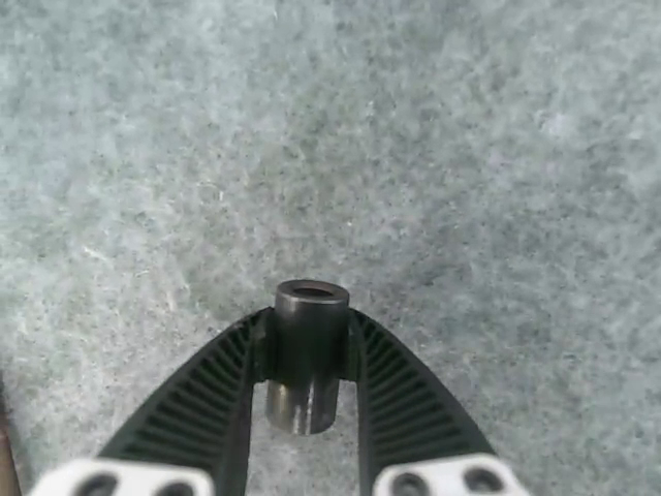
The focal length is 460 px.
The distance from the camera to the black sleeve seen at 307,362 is 11.5 centimeters.
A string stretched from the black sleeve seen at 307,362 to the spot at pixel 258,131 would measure 7.2 centimeters.
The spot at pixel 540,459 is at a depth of 13.2 centimeters.
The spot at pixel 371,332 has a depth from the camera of 11.7 centimeters.
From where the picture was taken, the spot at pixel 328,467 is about 14.2 centimeters away.
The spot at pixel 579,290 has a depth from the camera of 12.9 centimeters.
